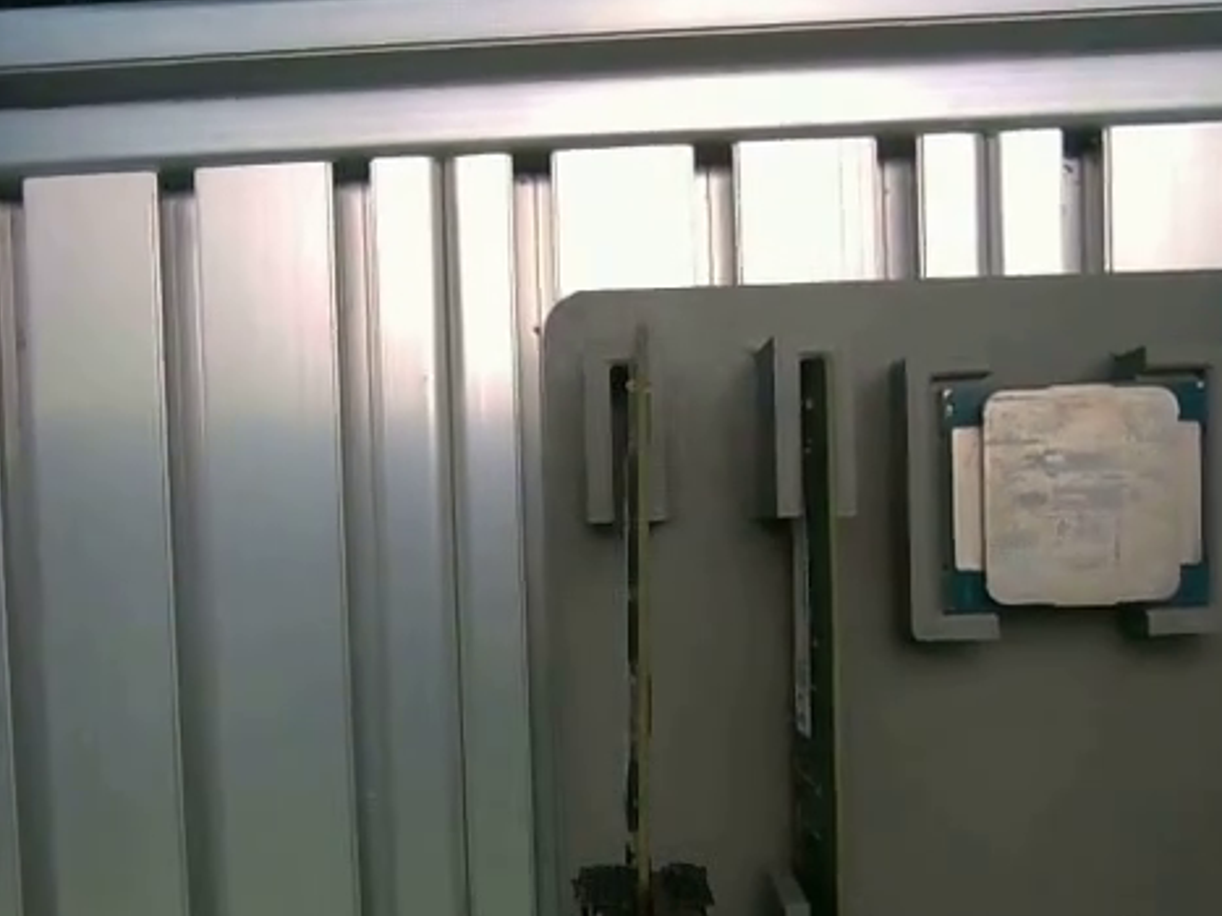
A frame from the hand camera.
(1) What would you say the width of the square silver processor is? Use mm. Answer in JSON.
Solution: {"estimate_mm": 39}
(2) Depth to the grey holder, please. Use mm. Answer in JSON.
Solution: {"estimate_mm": 218}
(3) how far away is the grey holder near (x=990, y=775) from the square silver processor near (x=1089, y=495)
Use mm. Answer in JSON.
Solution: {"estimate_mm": 62}
